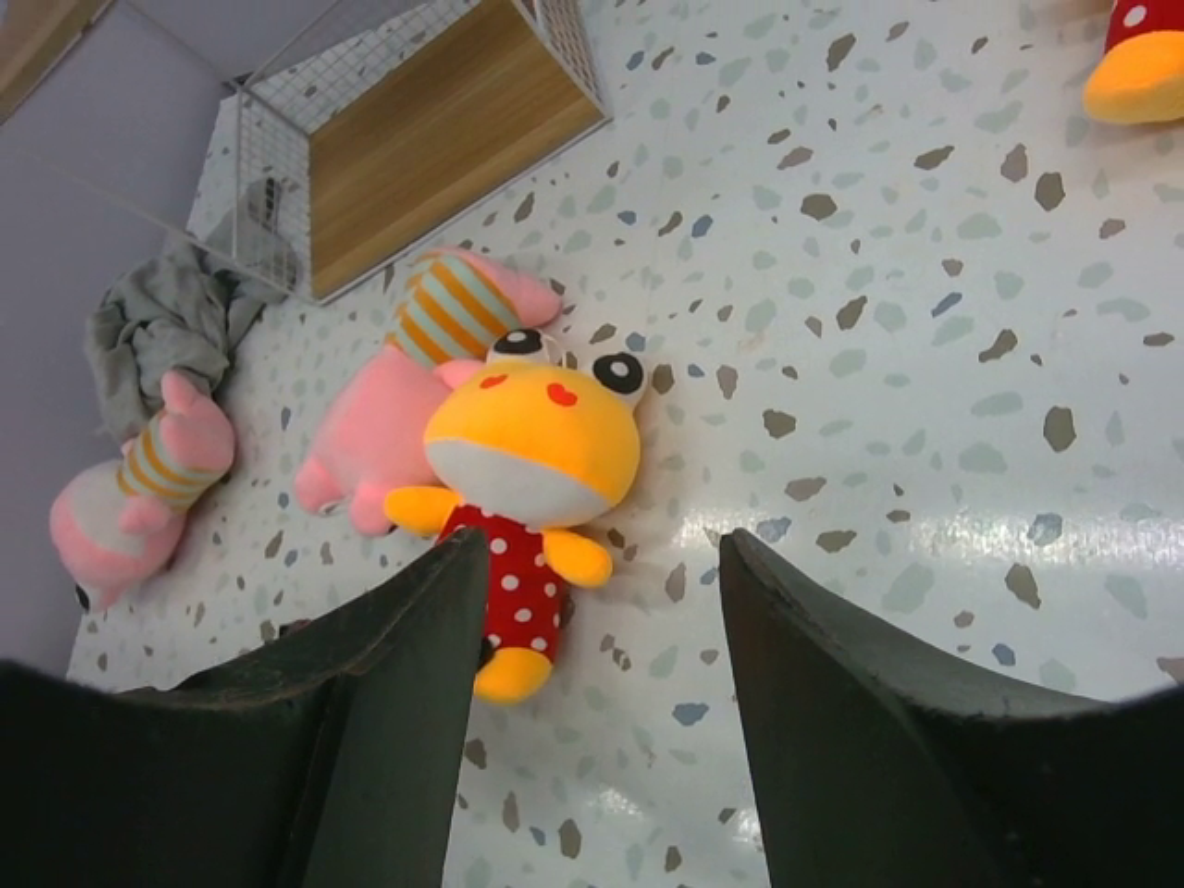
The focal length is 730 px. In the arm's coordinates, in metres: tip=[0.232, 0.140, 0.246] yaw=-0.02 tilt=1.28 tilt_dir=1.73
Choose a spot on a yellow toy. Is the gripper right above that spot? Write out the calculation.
Yellow toy: at (531, 444)
Spot straight below the gripper: (862, 640)
Offset right in the image ~ -0.126 m
Offset up in the image ~ 0.093 m
Image right, in the arm's axes = (cos(yaw), sin(yaw)) = (cos(-0.02), sin(-0.02)) = (1.000, -0.020)
Image up, in the arm's axes = (-sin(yaw), cos(yaw)) = (0.020, 1.000)
Move = offset right * image right + offset up * image up = -0.126 * (1.000, -0.020) + 0.093 * (0.020, 1.000) = (-0.124, 0.096) m
Goal = tip + move = (0.232, 0.140) + (-0.124, 0.096) = (0.108, 0.236) m
Length of the move = sqrt((-0.124)**2 + 0.096**2) = 0.157 m
Lined up (within 0.02 m)? 0.157 >= 0.02, so no
